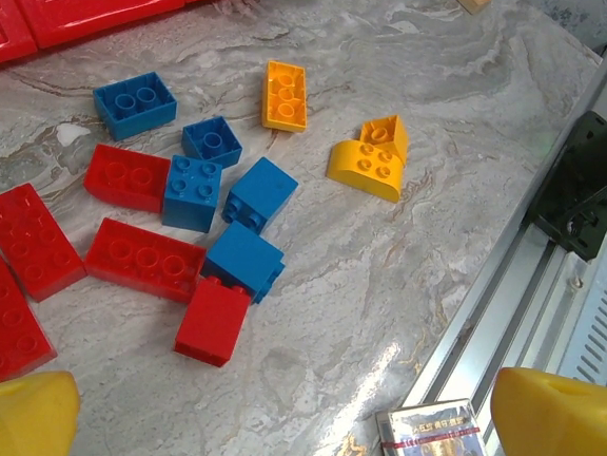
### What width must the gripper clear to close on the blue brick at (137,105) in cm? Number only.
3.7

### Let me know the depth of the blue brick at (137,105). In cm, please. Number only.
29.3

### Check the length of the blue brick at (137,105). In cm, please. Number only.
5.2

